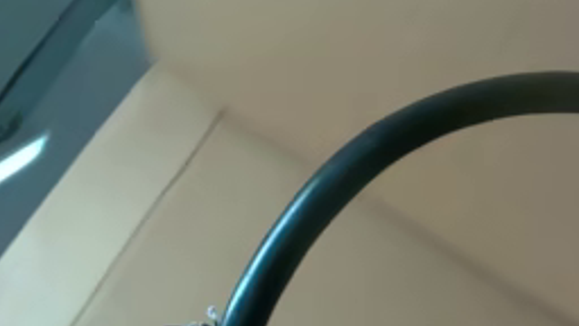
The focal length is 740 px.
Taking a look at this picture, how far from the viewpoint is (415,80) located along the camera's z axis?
0.653 meters

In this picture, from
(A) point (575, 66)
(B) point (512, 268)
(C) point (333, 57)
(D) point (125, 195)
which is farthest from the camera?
(D) point (125, 195)

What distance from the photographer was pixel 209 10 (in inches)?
29.95

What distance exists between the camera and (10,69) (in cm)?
318.2

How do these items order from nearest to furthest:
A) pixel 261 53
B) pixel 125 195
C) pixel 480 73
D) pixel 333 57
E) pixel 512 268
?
pixel 480 73 → pixel 333 57 → pixel 261 53 → pixel 512 268 → pixel 125 195

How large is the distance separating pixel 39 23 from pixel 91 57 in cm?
29.6

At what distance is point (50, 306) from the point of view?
1.060 meters

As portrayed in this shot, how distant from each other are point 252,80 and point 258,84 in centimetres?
1.2

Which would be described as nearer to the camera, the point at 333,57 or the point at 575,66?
the point at 575,66

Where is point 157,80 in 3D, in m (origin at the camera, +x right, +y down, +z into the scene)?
(-0.198, -0.123, 1.077)

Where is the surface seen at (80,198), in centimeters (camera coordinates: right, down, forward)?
(-32.4, 5.3, 112.2)

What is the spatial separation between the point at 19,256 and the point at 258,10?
0.608 meters

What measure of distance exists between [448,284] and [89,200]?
1.802ft

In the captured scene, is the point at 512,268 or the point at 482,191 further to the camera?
the point at 512,268

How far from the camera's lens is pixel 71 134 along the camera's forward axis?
10.785 ft

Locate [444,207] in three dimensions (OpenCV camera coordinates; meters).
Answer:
(0.180, 0.050, 0.889)

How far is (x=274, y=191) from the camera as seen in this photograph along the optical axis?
3.704ft

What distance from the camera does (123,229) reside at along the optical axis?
43.59 inches

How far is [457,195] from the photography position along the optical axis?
840 mm

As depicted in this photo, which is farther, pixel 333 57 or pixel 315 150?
pixel 315 150

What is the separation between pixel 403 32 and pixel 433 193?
31.8 centimetres

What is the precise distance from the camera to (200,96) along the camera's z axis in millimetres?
1033

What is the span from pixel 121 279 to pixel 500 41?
724 mm
